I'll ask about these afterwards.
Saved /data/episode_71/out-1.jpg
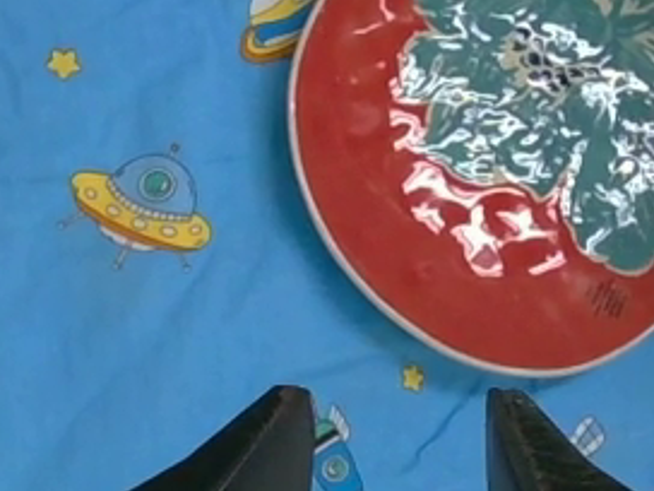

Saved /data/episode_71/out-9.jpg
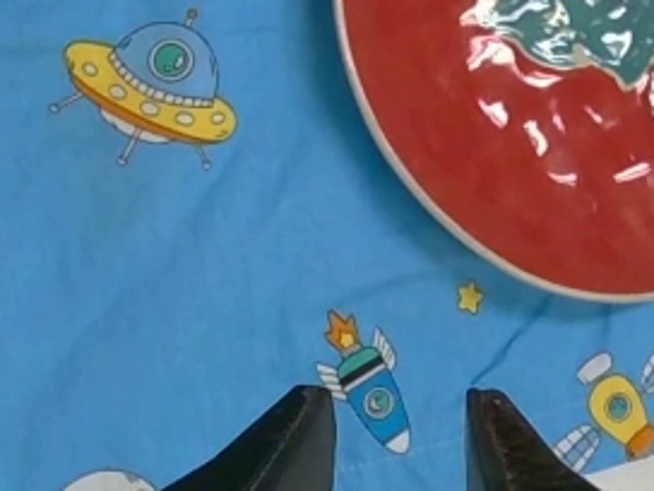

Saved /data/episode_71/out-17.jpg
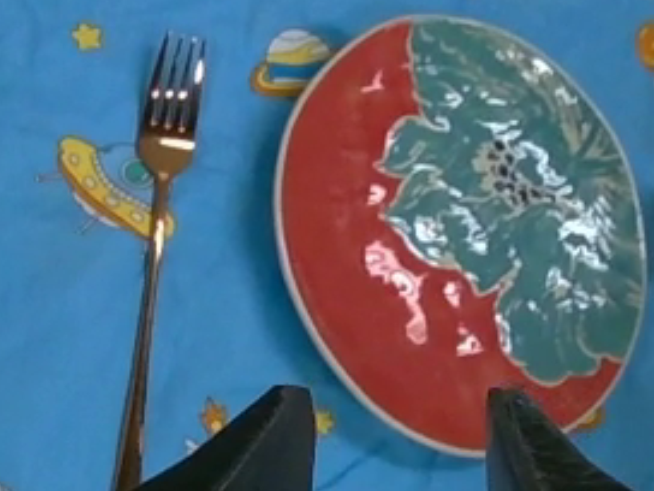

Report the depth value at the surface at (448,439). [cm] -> 42.1
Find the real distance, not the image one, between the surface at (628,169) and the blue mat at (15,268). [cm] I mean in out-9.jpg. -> 22.1
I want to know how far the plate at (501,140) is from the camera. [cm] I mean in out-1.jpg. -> 43.1
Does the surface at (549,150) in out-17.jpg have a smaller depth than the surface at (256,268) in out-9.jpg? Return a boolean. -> false
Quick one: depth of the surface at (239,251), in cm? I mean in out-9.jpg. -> 32.6
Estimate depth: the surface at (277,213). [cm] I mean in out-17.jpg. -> 40.4
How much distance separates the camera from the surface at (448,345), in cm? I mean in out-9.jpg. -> 34.5
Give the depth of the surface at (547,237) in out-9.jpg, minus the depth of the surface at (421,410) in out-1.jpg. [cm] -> -6.8
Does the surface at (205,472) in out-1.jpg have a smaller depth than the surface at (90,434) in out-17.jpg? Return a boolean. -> true
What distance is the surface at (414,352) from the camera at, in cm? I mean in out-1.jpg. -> 40.8
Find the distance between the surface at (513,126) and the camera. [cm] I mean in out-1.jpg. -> 43.4
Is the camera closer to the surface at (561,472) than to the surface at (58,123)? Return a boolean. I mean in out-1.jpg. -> true
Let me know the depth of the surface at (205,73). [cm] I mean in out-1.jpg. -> 40.6
